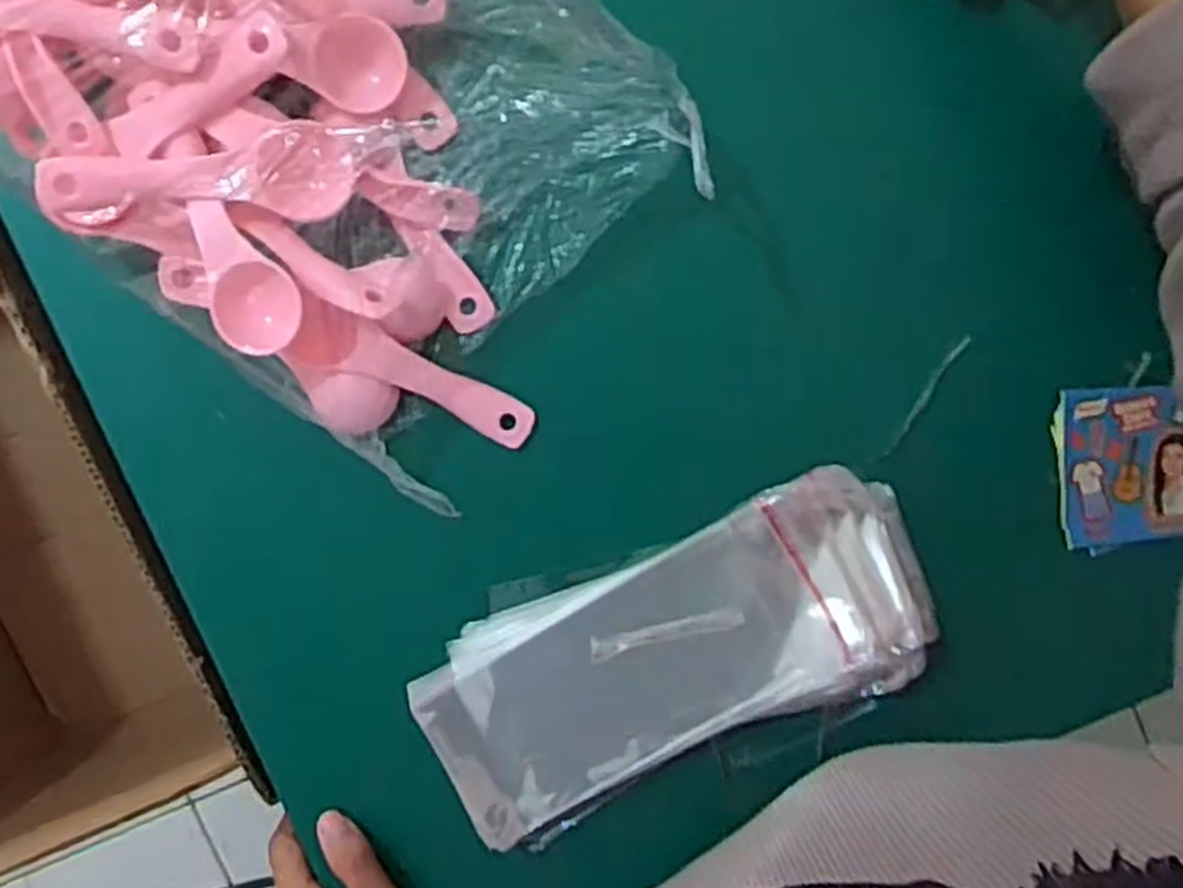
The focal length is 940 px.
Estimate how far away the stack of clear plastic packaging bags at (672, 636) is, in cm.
39.6
